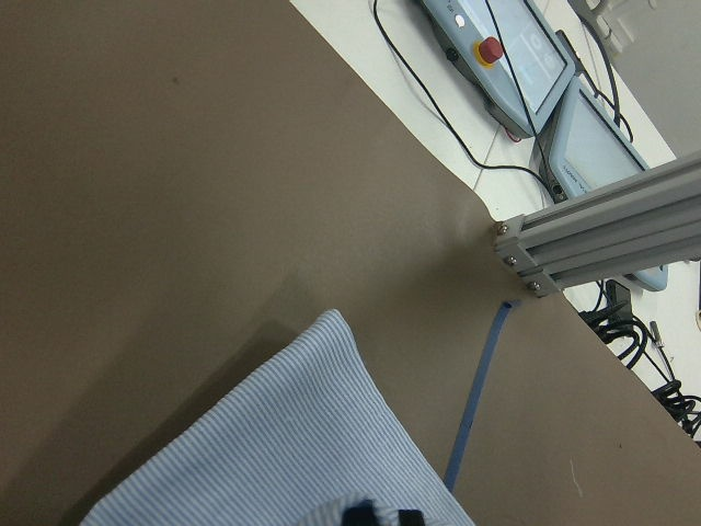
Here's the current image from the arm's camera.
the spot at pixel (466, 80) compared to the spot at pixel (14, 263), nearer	the spot at pixel (14, 263)
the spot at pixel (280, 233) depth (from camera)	29.8 cm
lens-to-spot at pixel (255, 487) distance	23.5 cm
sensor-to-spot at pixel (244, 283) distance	27.6 cm
